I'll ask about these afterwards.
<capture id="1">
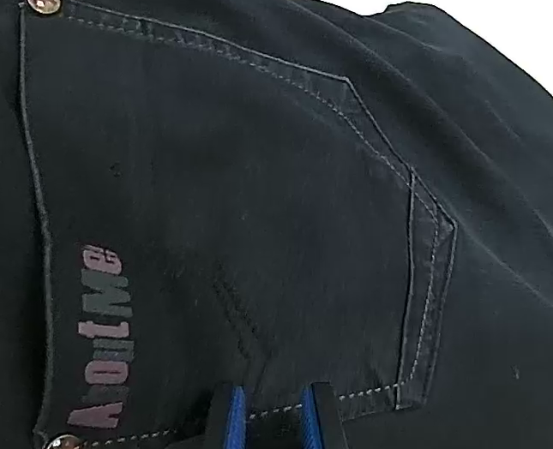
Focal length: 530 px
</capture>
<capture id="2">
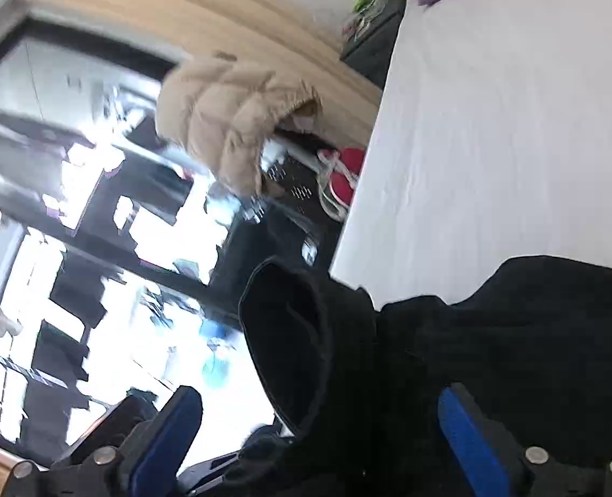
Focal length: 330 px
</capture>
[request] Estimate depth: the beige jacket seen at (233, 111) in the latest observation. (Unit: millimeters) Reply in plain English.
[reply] About 1071 mm from the camera.
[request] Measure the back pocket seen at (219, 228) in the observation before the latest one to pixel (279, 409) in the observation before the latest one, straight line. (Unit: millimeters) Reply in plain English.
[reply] Estimated: 50 mm.
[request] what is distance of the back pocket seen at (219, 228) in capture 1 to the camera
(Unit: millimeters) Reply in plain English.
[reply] Roughly 140 mm from the viewpoint.
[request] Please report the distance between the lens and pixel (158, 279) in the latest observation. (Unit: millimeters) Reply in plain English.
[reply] Its depth is about 1127 mm.
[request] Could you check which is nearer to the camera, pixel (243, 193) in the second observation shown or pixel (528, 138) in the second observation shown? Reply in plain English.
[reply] Pixel (528, 138) in the second observation shown, it seems.
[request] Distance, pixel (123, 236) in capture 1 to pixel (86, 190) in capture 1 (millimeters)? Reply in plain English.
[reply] Estimated: 14 mm.
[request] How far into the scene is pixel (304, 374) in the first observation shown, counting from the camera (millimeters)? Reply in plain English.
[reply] 141 mm from the camera.
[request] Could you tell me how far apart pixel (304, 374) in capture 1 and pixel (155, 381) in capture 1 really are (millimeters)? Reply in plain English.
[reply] Looks like 43 mm.
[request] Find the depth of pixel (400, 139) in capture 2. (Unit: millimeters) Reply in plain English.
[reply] I'd say 474 mm.
